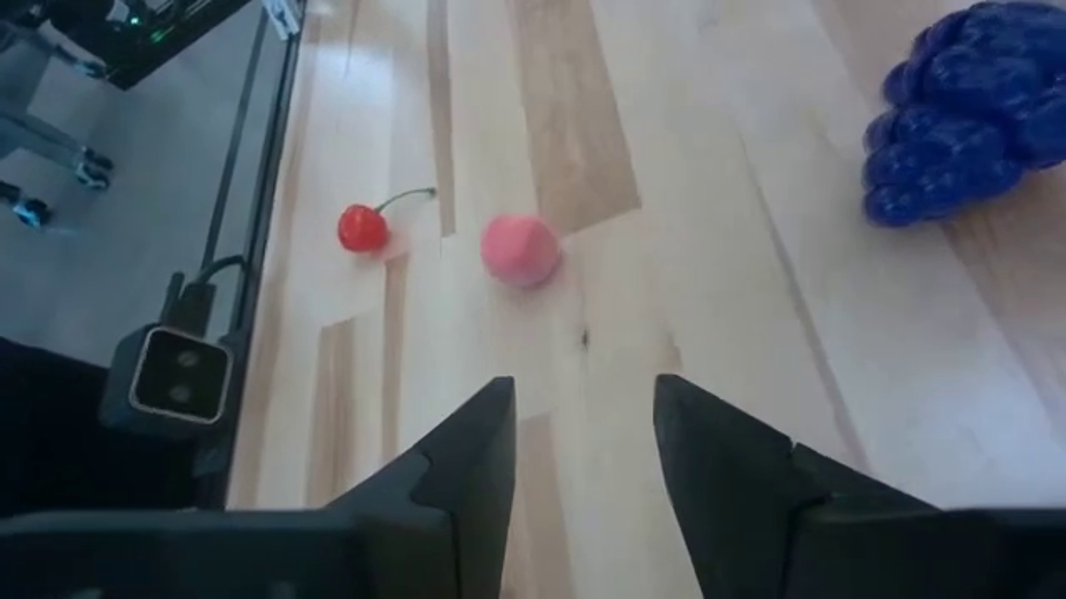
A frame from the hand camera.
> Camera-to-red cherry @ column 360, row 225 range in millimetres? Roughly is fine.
273 millimeters.
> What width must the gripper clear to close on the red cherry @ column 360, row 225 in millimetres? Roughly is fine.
24 millimeters.
